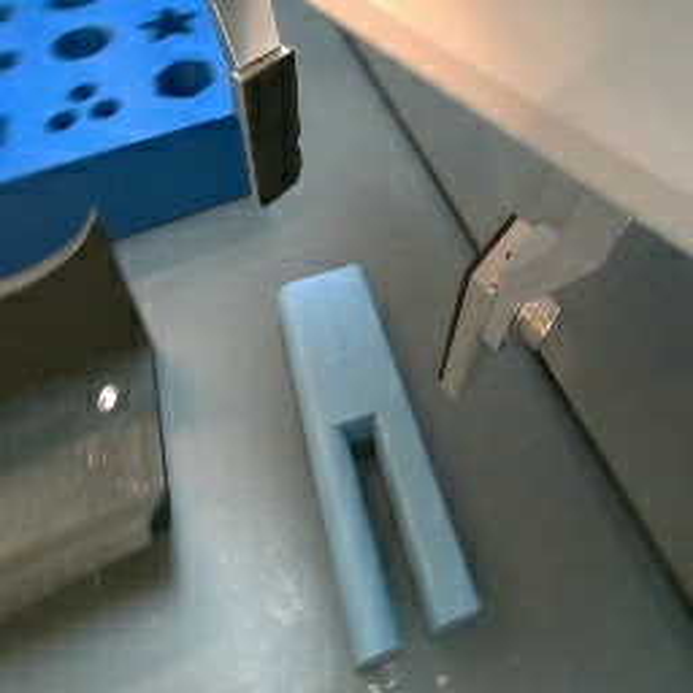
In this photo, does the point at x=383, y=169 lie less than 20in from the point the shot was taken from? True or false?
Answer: true
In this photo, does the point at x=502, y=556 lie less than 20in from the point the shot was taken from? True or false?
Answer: true
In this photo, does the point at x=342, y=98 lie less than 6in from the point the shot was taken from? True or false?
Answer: false
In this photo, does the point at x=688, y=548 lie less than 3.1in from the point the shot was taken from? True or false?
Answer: false
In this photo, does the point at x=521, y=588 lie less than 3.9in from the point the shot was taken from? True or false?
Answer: false
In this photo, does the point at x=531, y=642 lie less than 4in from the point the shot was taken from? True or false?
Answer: false
